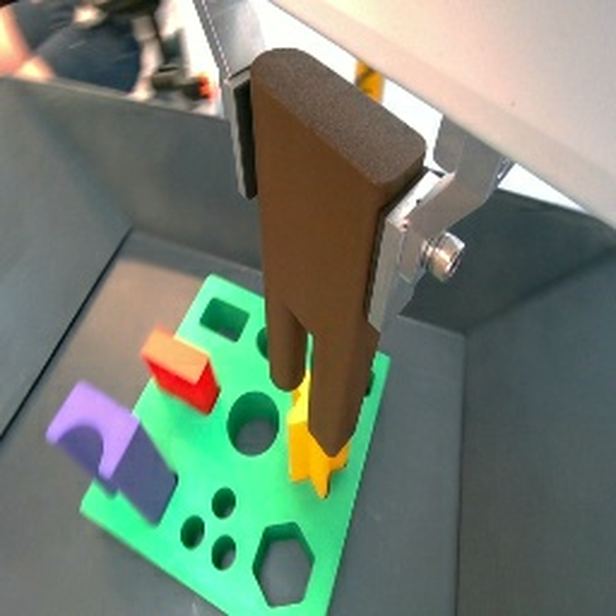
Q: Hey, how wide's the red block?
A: 5.4 centimetres
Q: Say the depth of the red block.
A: 34.6 centimetres
